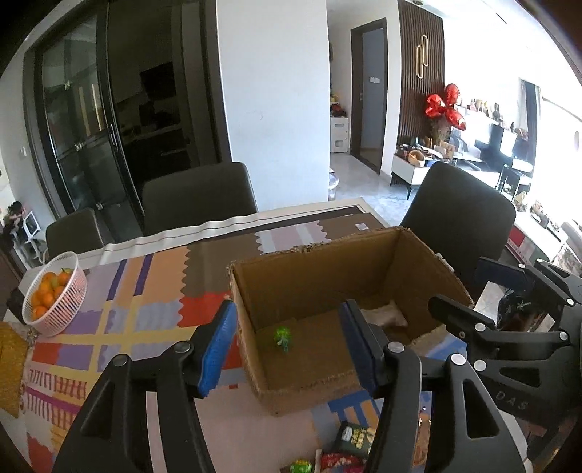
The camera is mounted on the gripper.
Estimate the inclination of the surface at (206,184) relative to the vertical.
30°.
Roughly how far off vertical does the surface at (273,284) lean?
1°.
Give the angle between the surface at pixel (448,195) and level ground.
65°.
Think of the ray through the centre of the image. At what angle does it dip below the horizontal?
37°.
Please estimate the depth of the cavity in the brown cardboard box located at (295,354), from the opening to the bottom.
144 mm.
